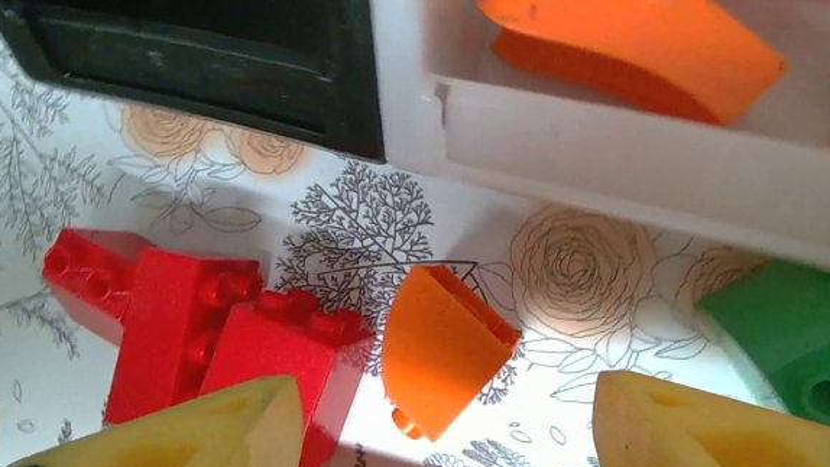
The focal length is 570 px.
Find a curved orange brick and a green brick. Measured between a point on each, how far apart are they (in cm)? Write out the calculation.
Curved orange brick: pixel (440, 347), depth ~ 13.4 cm
Green brick: pixel (806, 337), depth ~ 12.2 cm
Difference across the image ~ 8.0 cm
Depth difference = 13.4 - 12.2 = 1.2 cm
Total distance = sqrt(difference across the image**2 + depth difference**2) = sqrt(8.0**2 + 1.2**2) = 8.1 cm
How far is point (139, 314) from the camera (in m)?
0.153
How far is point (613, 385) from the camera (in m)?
0.084
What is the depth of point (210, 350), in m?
0.153
